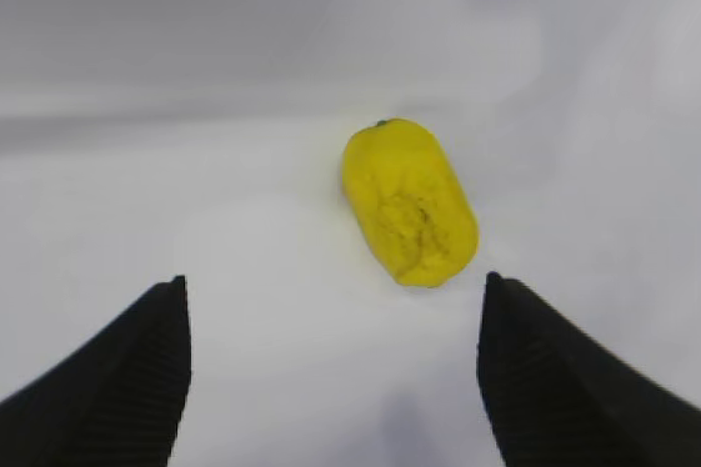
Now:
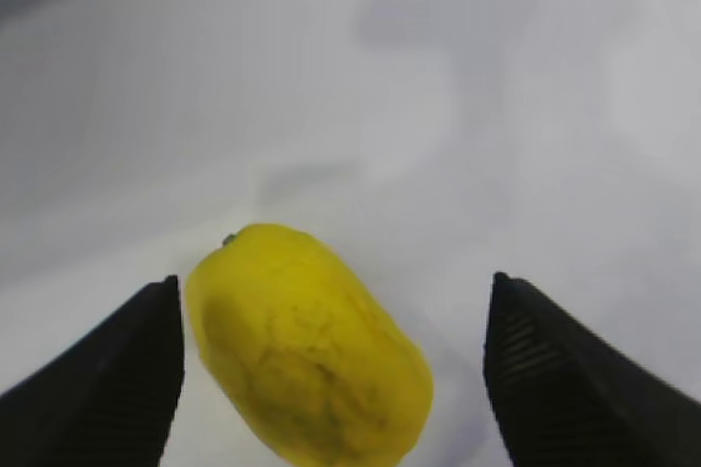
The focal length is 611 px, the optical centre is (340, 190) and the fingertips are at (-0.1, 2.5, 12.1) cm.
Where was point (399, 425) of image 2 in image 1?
[454, 258]
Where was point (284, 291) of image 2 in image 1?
[413, 161]
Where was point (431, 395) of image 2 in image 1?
[476, 247]
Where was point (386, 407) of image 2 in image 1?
[451, 245]
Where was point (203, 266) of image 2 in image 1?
[364, 133]
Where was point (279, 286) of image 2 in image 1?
[411, 158]
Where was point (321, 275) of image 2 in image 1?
[435, 159]
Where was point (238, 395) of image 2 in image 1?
[369, 213]
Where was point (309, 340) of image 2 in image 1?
[421, 193]
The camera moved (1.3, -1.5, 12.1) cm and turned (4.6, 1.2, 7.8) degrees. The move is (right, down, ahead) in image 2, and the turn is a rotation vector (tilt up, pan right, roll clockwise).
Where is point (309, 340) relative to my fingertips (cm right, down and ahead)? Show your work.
Match in image 1: (421, 193)
Lens distortion: small
Without the rotation = (421, 193) rotated by (-4.6, -1.2, -7.8) degrees = (411, 232)
Disparity in y = 232 − 340 = -108 px
Pixels from centre = 232 − 190 = 42 px
Depth = (focal length × move down − pixels from centre × move ahead) ÷ disparity = (611 × (-1.5) − 42 × 12.1) ÷ (-108) = (-916.5 − 508.2) ÷ (-108) = -1424.7 ÷ (-108) = 13.2 cm
Right of the camera = (x − centre x) × depth ÷ focal length = (309 − 340) × 13.2 ÷ 611 = -0.7 cm
Down from the camera = (y − centre y) × depth ÷ focal length = (340 − 190) × 13.2 ÷ 611 = 3.2 cm
Offset = (right, down, depth) − fingertips = (-0.7, 3.2, 13.2) − (-0.1, 2.5, 12.1) = (-0.6, 0.7, 1.1) cm
Between the fingers? maybe
